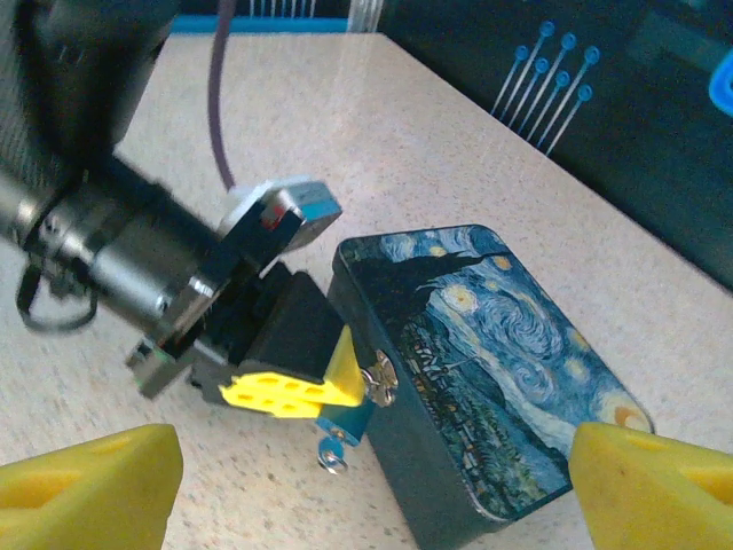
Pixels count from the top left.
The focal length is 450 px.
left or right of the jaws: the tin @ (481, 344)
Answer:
right
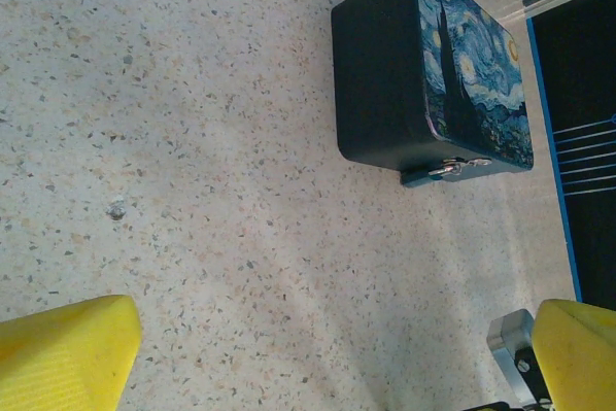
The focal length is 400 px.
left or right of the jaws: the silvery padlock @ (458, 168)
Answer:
right
